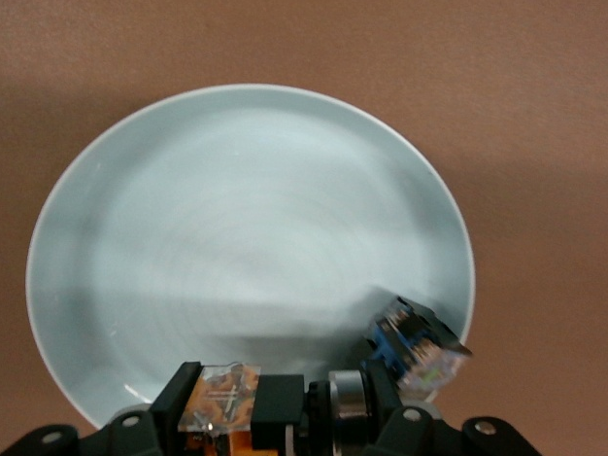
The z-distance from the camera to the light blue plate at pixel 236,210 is 16.2 centimetres.
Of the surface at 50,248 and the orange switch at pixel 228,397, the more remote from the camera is the surface at 50,248.
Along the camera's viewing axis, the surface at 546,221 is 17.4 centimetres out.
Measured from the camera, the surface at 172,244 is 16.5 centimetres away.
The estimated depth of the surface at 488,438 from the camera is 9.7 centimetres.
